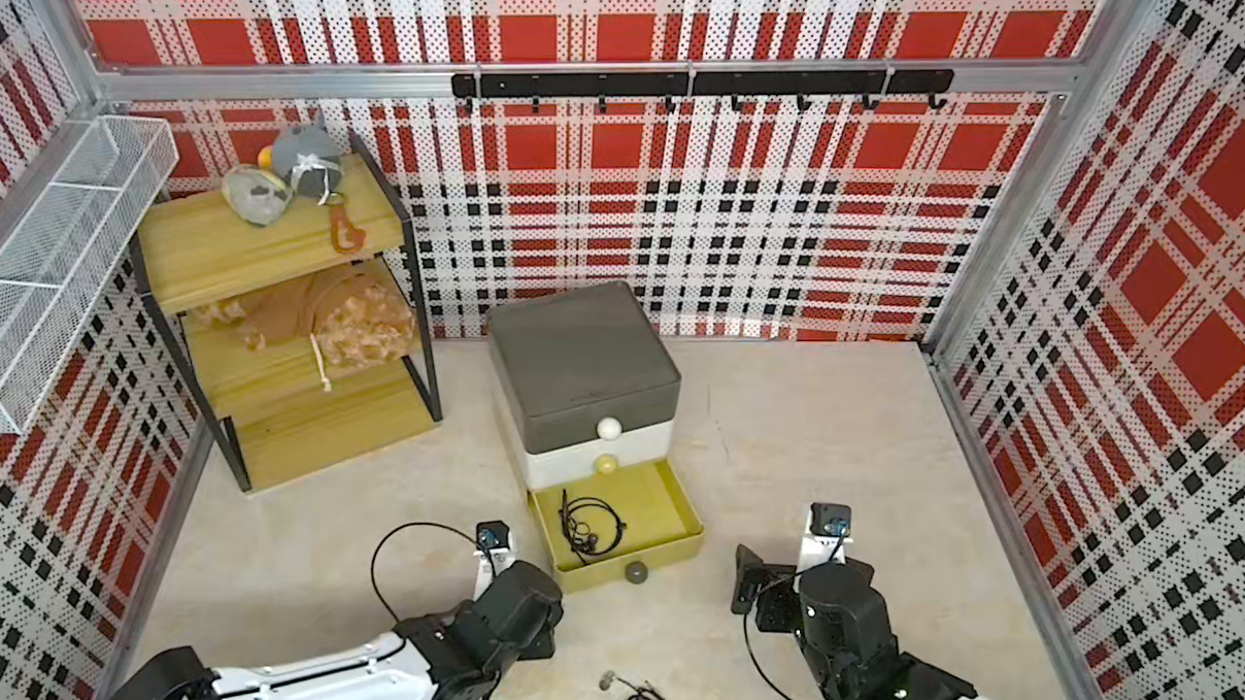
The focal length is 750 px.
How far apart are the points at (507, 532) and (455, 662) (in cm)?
19.1
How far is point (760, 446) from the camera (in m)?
1.11
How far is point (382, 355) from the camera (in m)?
0.93
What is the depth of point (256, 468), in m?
1.08
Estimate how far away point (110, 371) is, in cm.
97.2
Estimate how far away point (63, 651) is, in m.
0.87
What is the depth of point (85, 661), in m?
0.91
